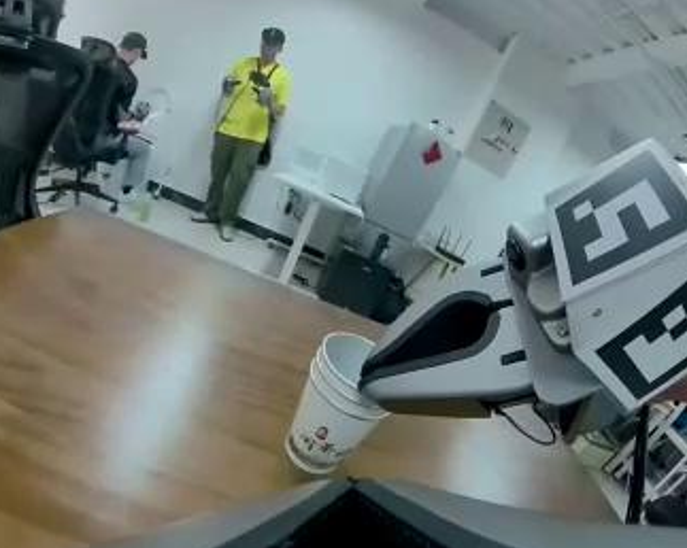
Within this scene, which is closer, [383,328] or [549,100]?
[383,328]

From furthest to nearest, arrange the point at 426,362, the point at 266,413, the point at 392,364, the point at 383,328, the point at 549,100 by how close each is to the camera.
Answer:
the point at 549,100
the point at 383,328
the point at 266,413
the point at 392,364
the point at 426,362

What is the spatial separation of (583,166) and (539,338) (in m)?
4.040

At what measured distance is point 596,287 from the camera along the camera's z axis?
99 millimetres

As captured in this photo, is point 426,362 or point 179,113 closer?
point 426,362

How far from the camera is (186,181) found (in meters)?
2.941

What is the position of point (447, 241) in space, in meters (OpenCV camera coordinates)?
(0.974, -0.322, 2.938)

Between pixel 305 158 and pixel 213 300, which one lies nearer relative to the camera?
pixel 213 300

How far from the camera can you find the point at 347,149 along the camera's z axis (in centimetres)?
292.3

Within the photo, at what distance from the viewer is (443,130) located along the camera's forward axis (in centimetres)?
252.9

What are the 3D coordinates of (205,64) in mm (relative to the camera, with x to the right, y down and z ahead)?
(-1265, -1951, 2624)

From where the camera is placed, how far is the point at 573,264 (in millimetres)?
115

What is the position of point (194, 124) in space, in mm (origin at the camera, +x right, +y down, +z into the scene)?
(-1386, -1426, 2786)

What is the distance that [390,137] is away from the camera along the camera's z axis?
8.830 ft

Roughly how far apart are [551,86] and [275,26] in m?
2.684

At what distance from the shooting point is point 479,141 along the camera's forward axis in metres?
2.813

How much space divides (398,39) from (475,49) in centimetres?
74.9

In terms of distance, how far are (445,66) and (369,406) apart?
3.384 meters

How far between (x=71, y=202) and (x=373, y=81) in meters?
2.642

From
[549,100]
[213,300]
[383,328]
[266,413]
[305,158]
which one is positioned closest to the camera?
[266,413]

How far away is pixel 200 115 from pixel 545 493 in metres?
3.418

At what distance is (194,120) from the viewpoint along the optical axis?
9.095 feet

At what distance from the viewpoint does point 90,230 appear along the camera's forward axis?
44.5cm
